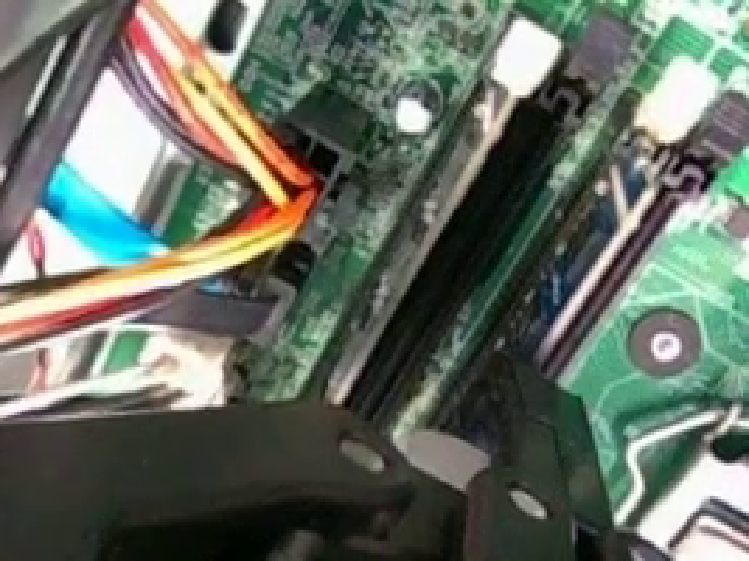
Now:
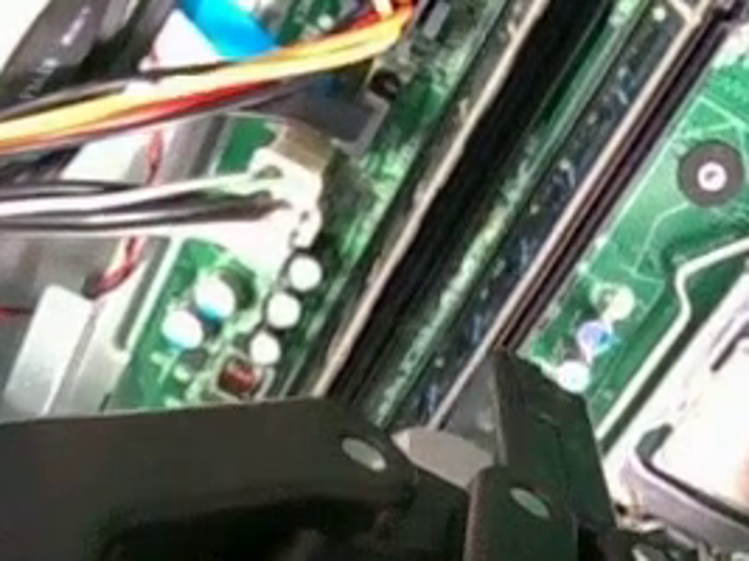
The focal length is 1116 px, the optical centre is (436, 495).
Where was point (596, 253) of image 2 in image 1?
hidden
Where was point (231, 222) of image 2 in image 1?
hidden
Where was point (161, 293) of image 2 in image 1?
hidden
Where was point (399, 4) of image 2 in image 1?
[299, 191]
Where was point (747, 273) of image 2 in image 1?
[706, 449]
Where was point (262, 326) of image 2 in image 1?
hidden
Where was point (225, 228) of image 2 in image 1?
hidden
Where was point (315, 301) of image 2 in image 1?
hidden
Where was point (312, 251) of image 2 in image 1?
hidden
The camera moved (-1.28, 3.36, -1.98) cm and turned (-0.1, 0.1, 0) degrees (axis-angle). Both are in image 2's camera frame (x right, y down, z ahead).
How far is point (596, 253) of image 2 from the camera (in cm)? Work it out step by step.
Same point in image 1: hidden, so can't triangulate
Depth ~ 21.3 cm
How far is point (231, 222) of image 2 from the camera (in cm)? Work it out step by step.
Same point in image 1: hidden, so can't triangulate
Depth ~ 18.0 cm
